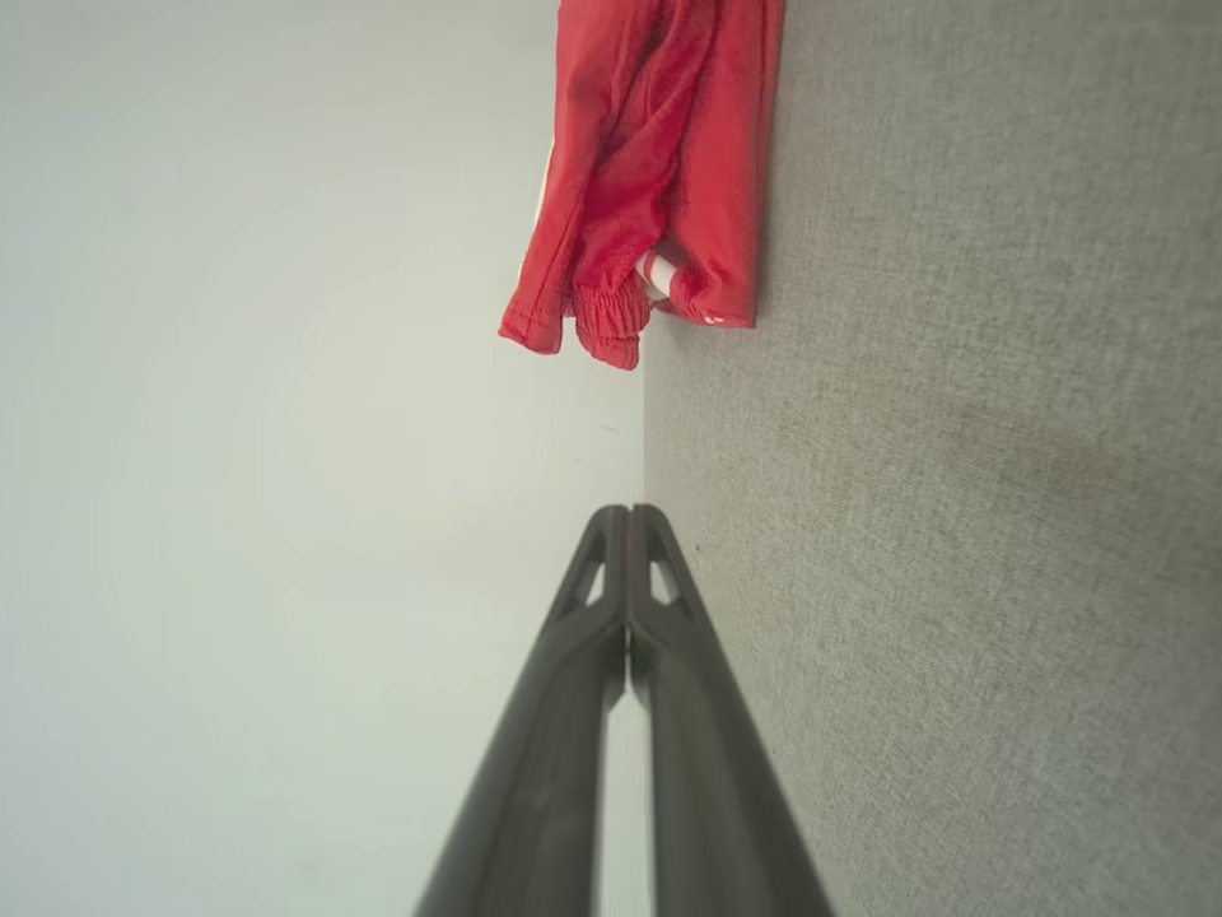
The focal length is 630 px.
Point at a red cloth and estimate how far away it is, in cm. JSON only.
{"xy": [665, 61], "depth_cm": 17.2}
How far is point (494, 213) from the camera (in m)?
0.488
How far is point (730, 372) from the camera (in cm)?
24.7
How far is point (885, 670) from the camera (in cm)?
15.7
